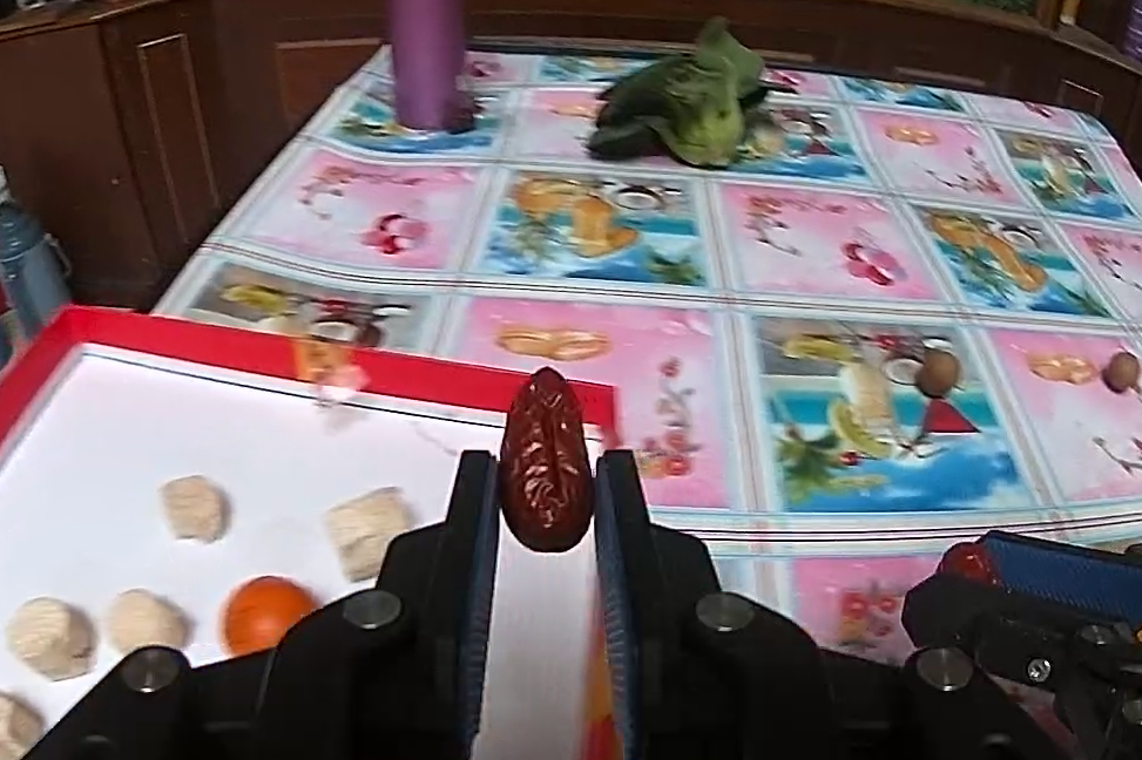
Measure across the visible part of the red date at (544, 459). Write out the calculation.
Real size ~ 1.3 cm
Endpoints: (499, 459), (587, 459)
Size in the image = 587 - 499 = 88 px
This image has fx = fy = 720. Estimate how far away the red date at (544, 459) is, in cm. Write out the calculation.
Depth = focal length * real size / size in the image = 720 * 1.3 / 88 = 10.6 cm
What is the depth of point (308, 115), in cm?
138.1
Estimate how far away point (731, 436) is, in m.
0.289
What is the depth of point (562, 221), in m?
0.426
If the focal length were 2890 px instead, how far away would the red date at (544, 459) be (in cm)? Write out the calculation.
Depth = focal length * real size / size in the image = 2890 * 1.3 / 88 = 42.7 cm
